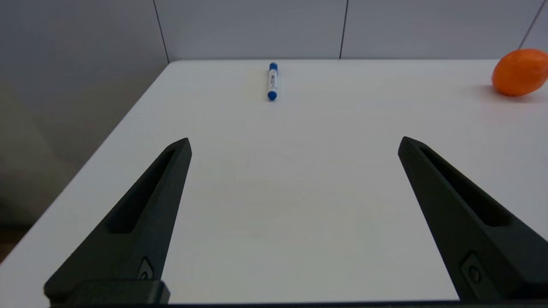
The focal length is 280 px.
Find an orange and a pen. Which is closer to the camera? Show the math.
Orange: pixel (519, 72), depth ≈ 44.9 cm
Pen: pixel (272, 80), depth ≈ 50.9 cm
Compare the depths: 44.9 < 50.9
Closer: orange
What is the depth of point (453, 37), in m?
0.617
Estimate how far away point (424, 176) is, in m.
0.103
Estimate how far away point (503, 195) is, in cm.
29.9
